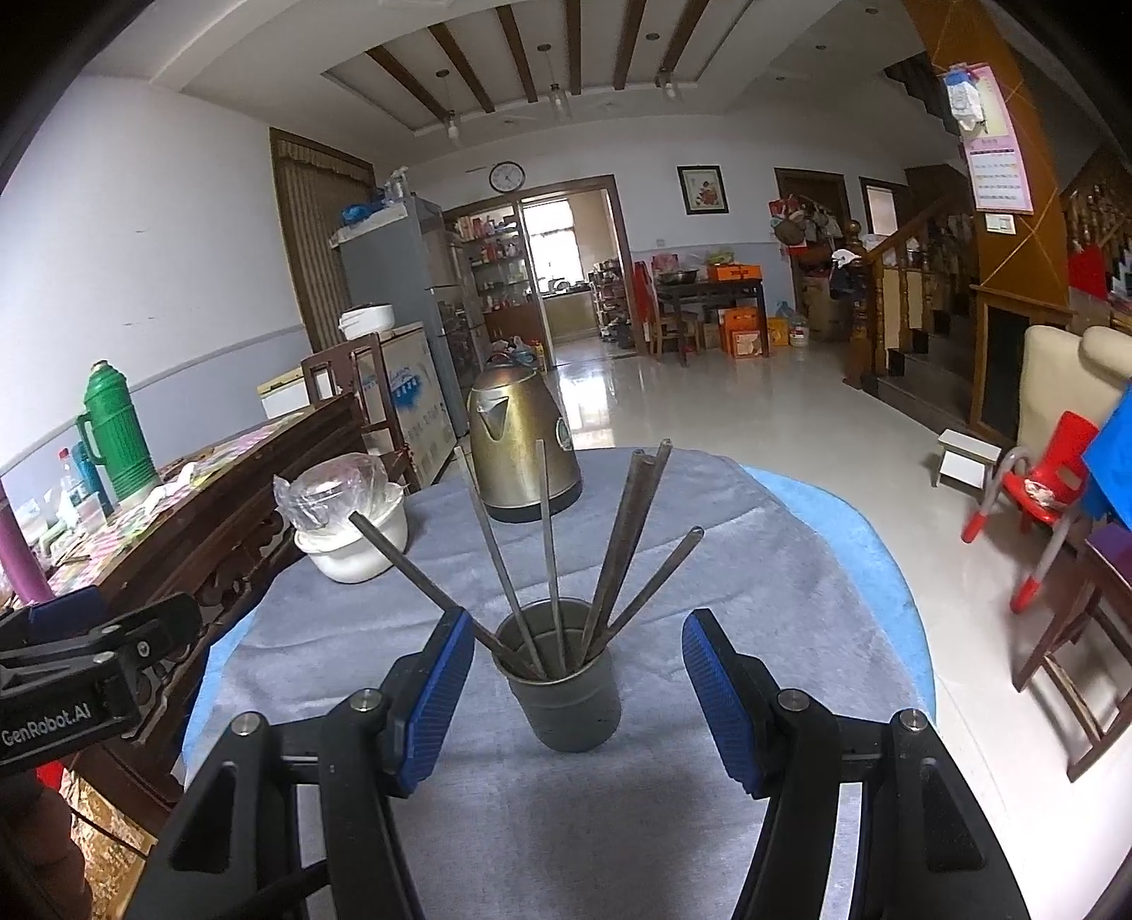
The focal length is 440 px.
The straight-line distance between the brass kettle near (513, 410) and the grey utensil holder near (572, 713) is 404 mm.
Judging from the image, the brass kettle near (513, 410) is about 222 mm long.
From the image, the width of the brass kettle near (513, 410) is estimated at 144 mm.
